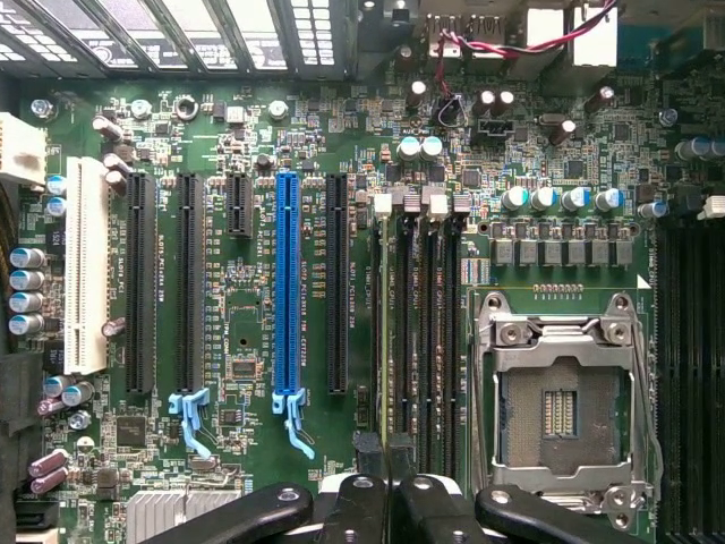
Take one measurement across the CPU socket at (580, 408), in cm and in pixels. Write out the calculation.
True span ≈ 6.8 cm
Edge pixels: (494, 418), (647, 401)
Span in pixels = √((647 - 494)² + (418 - 401)²) = 154 px
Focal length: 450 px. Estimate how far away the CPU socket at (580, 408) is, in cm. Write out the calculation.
Depth = focal length · true span / span in pixels = 450 · 6.8 / 154 = 19.9 cm
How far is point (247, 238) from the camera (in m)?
0.192
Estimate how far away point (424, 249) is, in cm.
19.1
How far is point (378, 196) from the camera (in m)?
0.176
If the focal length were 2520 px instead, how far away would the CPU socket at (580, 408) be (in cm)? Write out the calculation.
Depth = focal length · true span / span in pixels = 2520 · 6.8 / 154 = 111.3 cm
